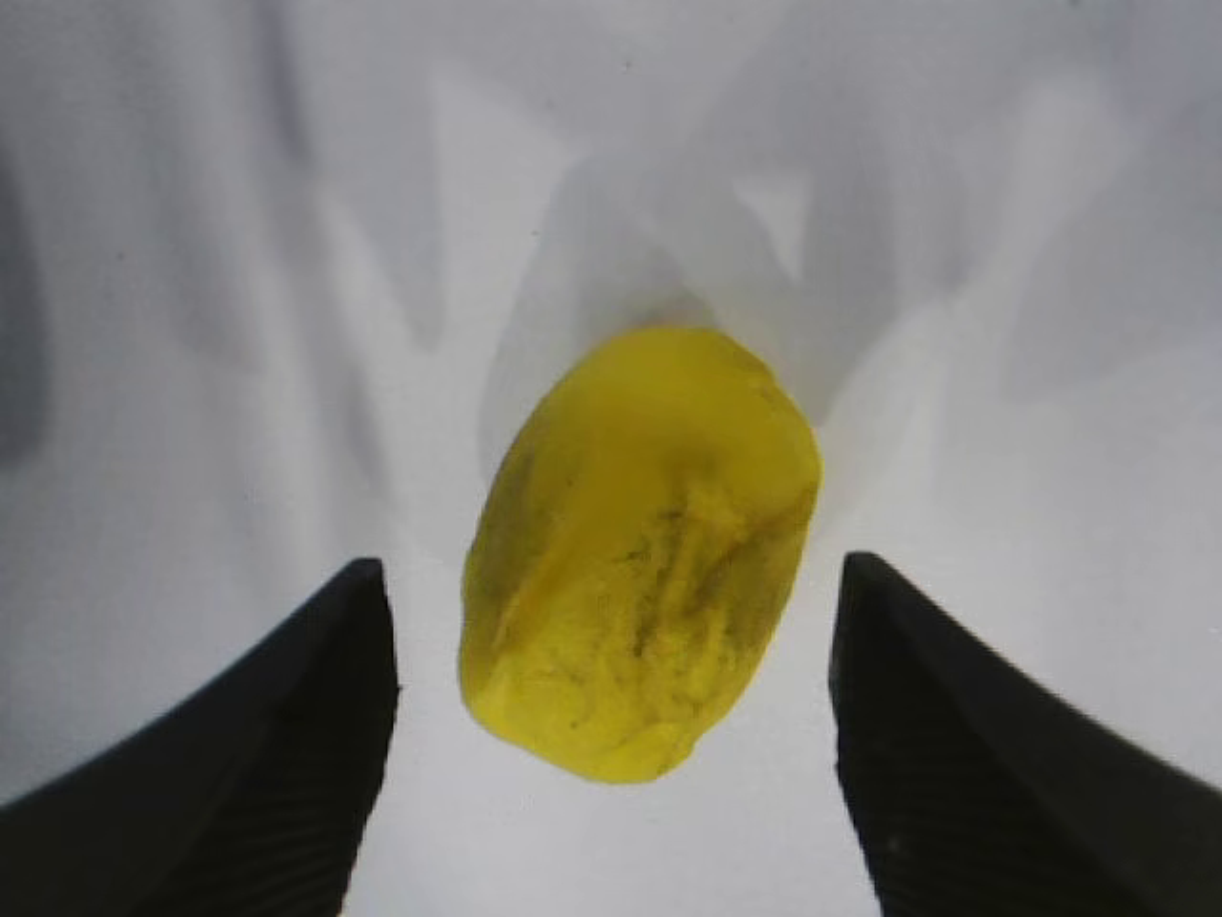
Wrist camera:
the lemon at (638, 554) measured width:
0.048 metres
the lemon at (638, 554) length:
0.071 metres
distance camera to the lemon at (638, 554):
0.125 metres
